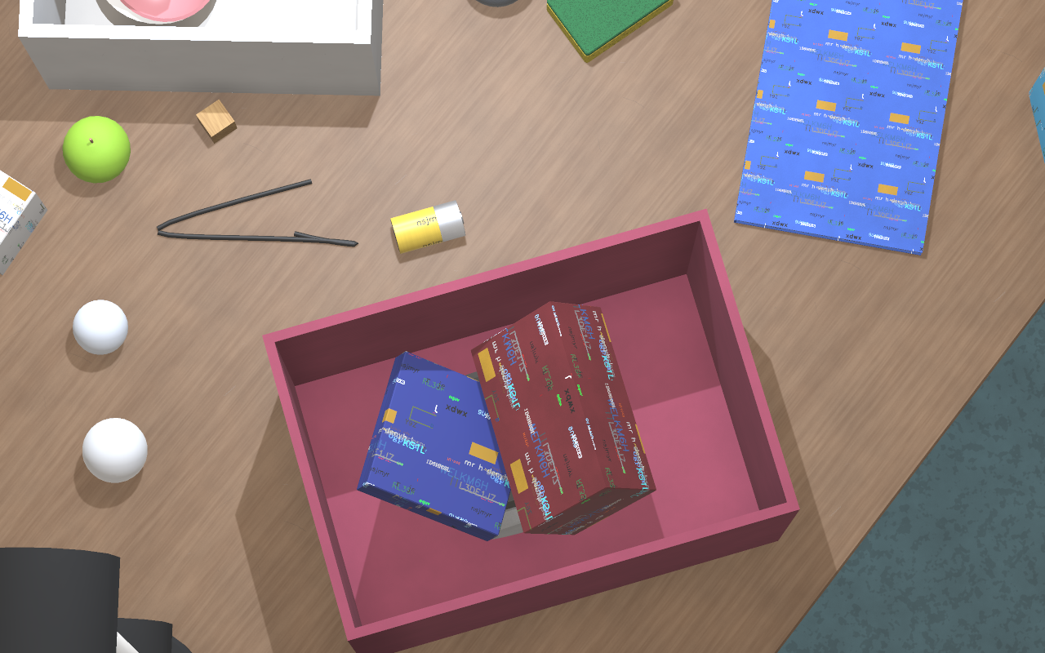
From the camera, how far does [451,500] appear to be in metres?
2.544

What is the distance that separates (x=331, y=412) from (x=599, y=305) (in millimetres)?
257

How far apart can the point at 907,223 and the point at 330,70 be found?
53.2 centimetres

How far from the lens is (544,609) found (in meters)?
2.661

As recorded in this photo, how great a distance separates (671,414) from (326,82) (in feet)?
1.397

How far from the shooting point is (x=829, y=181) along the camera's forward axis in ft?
8.925

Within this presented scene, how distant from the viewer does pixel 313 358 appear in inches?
102.30

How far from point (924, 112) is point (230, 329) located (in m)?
0.653

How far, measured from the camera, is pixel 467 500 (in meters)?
2.550

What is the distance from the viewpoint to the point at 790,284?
8.907ft

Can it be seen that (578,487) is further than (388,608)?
No

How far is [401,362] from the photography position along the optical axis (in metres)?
2.562

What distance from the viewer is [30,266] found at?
2.719m

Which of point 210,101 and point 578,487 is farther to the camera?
point 210,101

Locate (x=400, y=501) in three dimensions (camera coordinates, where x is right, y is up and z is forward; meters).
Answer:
(-0.102, -0.146, 2.537)

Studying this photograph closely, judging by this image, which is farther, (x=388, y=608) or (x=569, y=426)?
(x=388, y=608)

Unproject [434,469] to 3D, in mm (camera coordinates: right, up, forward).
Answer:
(-74, -120, 2545)
